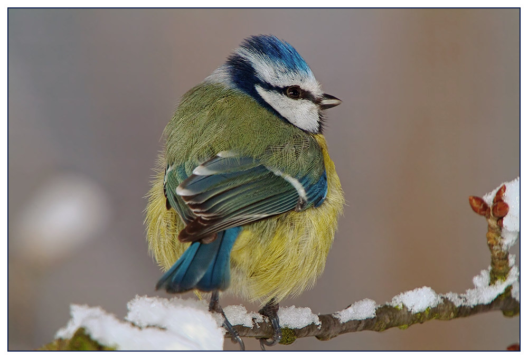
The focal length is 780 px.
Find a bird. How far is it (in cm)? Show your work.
Location: (246, 182)
Edges: (232, 334), (267, 35)
Apparent span = sqrt((267 - 232)^2 + (334 - 35)^2) = 301 px
True span: about 8.8 cm
Distance from the camera = focal length * true span / apparent span = 780 * 8.8 / 301 = 22.8 cm
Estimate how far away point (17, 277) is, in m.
0.298
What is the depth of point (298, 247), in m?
0.222
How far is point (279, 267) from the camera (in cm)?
22.1
